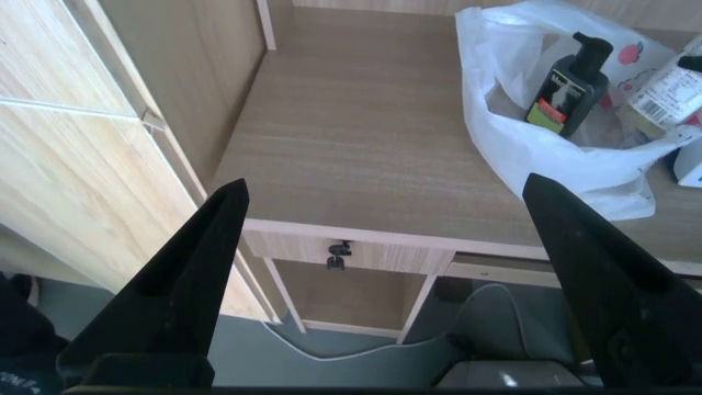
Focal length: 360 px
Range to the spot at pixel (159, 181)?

Maybe 0.448 m.

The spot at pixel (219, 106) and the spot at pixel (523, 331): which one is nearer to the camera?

The spot at pixel (219, 106) is the nearer one.

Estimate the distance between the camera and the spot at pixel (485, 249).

It's about 0.406 m away.

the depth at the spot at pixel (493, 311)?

That's 1.048 m.

